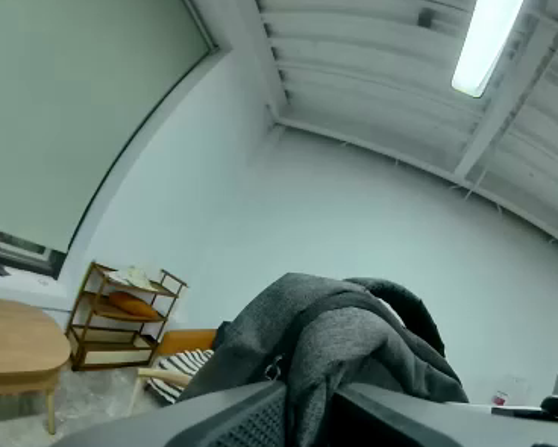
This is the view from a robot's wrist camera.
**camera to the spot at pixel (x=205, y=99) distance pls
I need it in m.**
2.02m

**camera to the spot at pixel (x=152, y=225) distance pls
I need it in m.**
1.99m

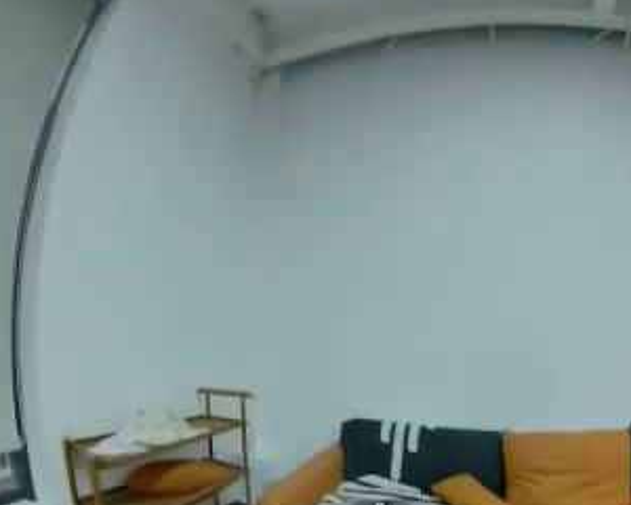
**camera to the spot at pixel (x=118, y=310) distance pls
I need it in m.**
1.34m

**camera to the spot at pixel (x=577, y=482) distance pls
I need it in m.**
0.76m

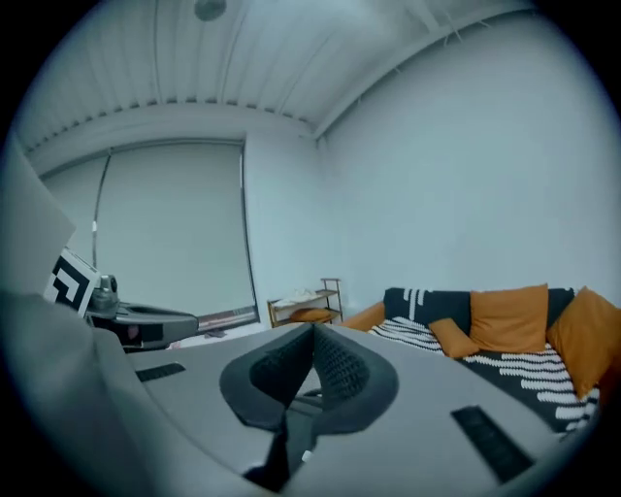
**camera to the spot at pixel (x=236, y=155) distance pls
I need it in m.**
1.70m

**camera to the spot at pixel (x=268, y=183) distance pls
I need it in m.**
1.69m

